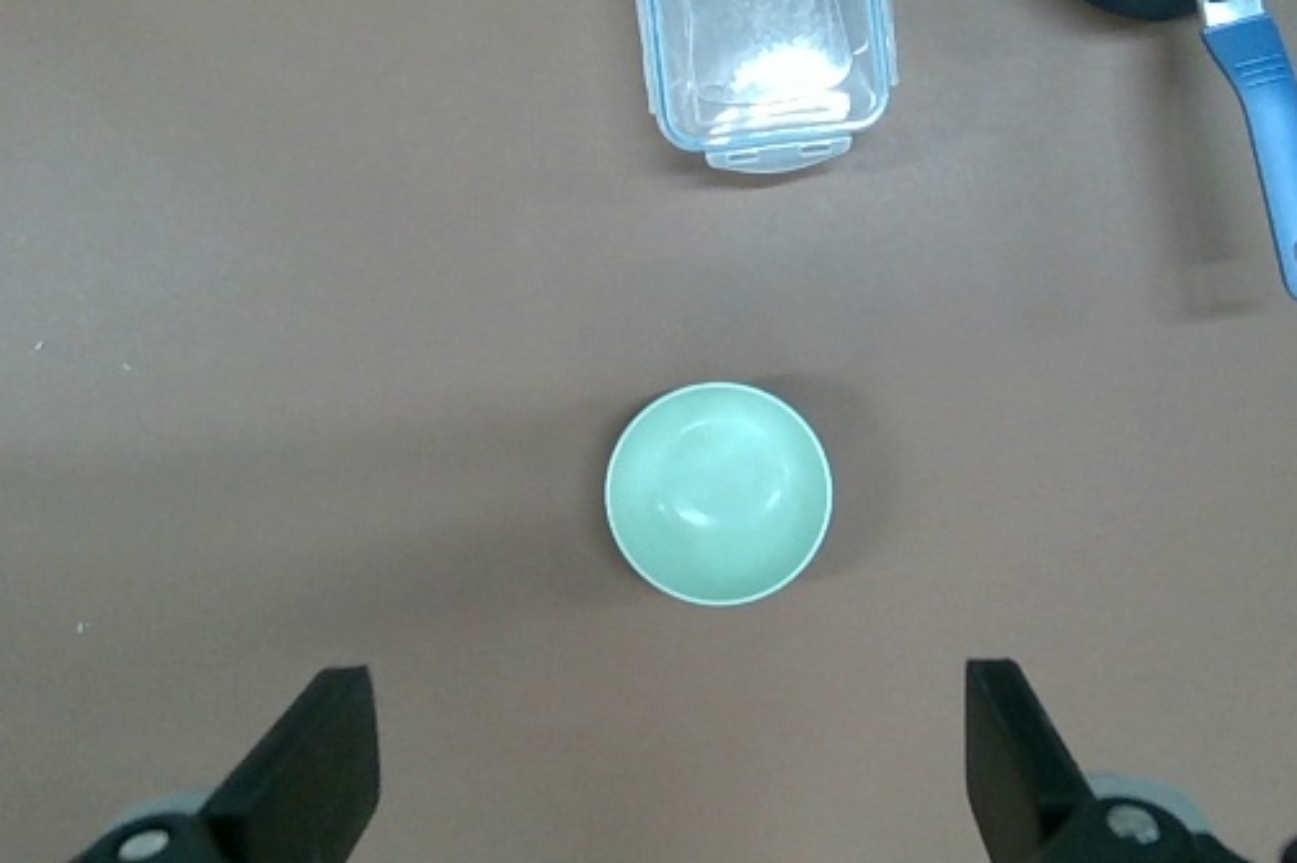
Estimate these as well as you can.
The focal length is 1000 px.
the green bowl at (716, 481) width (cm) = 13.7
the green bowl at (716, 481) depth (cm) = 63.1
